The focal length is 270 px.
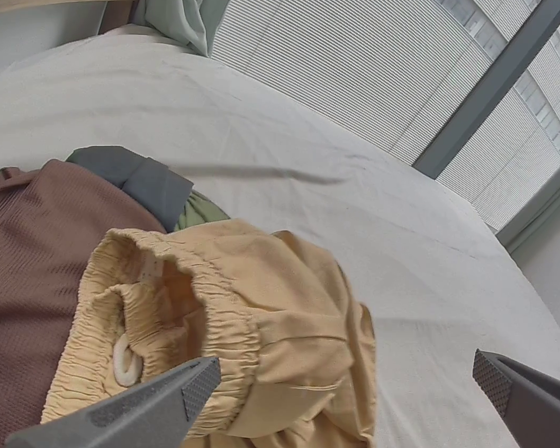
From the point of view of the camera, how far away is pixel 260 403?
141 millimetres

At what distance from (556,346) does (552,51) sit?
1.54 metres

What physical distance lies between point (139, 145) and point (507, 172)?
1934mm

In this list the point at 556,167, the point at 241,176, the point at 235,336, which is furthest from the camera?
the point at 556,167

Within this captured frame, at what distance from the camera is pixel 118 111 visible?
43.1 cm

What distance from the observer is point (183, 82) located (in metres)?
0.66

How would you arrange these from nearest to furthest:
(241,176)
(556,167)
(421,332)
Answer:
(421,332) < (241,176) < (556,167)

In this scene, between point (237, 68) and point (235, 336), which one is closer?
point (235, 336)

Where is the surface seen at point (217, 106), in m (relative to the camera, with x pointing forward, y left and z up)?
(0.642, 0.159, 0.281)

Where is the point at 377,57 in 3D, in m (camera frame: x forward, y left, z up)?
(1.046, -0.405, 0.746)

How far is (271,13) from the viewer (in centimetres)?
91.8

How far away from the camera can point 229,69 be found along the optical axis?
0.98 metres

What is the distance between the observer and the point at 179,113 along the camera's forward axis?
0.53 metres

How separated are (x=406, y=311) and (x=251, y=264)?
31.8cm

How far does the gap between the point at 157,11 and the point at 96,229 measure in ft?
3.17

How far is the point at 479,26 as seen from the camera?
2.999ft

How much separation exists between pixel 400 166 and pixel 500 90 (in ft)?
2.37

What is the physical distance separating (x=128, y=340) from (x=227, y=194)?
0.28 m

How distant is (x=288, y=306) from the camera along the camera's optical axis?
0.18 meters

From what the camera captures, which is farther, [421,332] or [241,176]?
[241,176]

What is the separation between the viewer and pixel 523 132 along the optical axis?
1.18m

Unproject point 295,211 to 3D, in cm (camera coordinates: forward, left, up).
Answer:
(47.2, -2.6, 2.2)

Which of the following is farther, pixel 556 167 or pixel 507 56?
pixel 556 167
